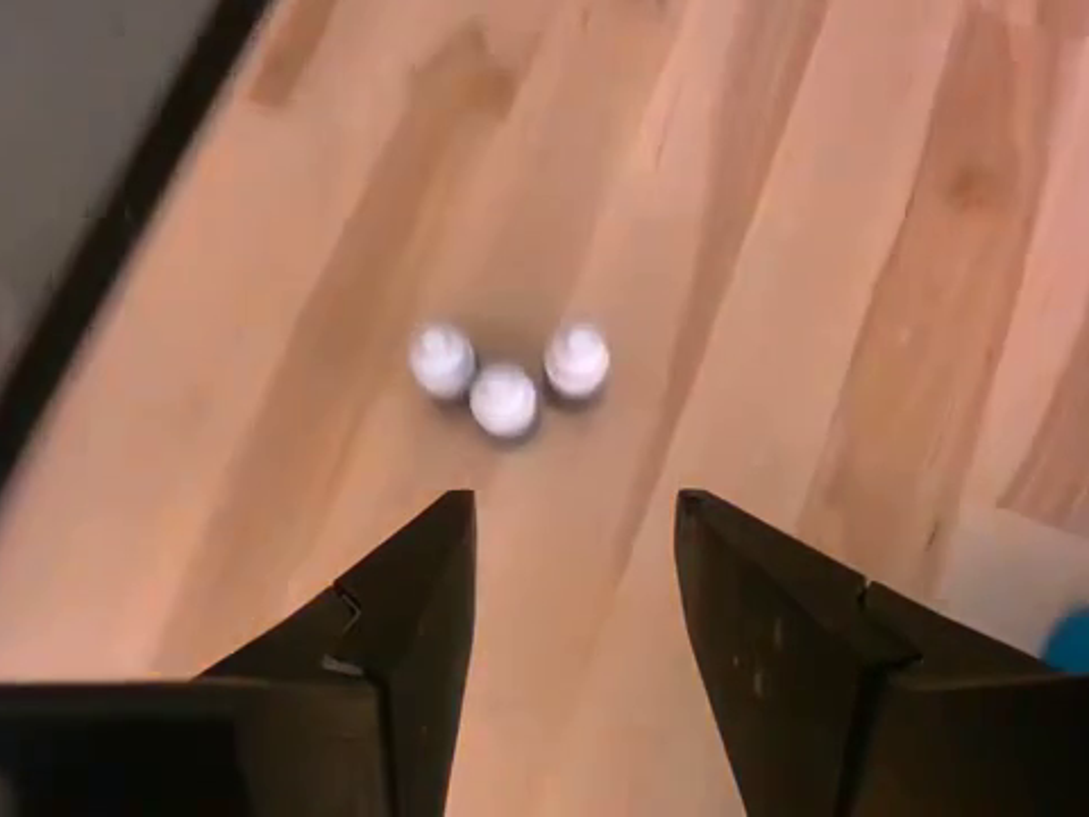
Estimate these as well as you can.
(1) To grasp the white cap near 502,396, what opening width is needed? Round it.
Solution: 0.02 m
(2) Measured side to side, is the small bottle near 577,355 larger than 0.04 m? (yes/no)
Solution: no
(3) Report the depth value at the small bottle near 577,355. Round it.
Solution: 0.19 m
